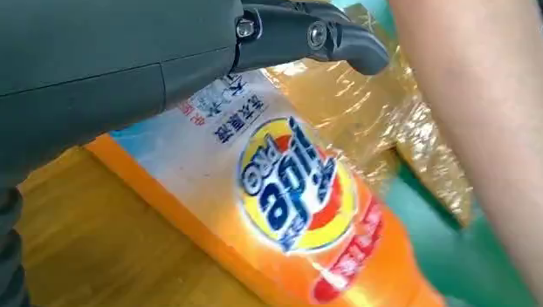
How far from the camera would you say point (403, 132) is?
35 cm
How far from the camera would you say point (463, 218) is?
35 cm
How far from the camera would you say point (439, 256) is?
30 cm
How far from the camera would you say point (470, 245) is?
34 cm
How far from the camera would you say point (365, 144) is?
31 cm
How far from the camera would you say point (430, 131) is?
39 cm
